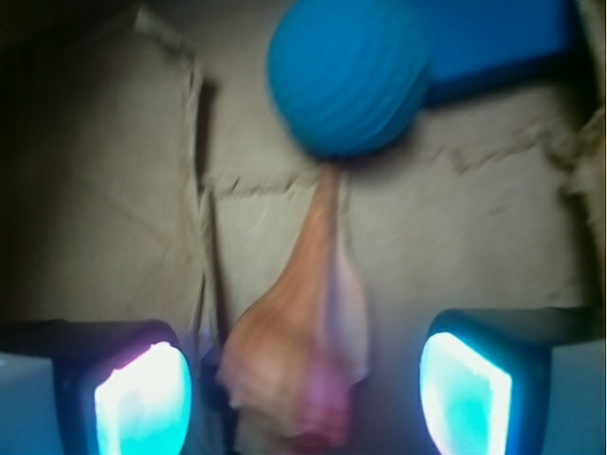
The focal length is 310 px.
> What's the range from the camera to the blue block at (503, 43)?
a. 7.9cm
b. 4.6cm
a. 7.9cm
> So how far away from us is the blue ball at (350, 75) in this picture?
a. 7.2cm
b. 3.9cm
a. 7.2cm
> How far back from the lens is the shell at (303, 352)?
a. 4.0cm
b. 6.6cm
b. 6.6cm
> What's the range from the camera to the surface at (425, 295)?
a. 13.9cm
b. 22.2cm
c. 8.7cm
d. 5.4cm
c. 8.7cm
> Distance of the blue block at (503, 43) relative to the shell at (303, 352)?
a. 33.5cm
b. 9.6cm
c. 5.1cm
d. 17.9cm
b. 9.6cm
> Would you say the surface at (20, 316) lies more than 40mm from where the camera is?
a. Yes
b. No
a. Yes
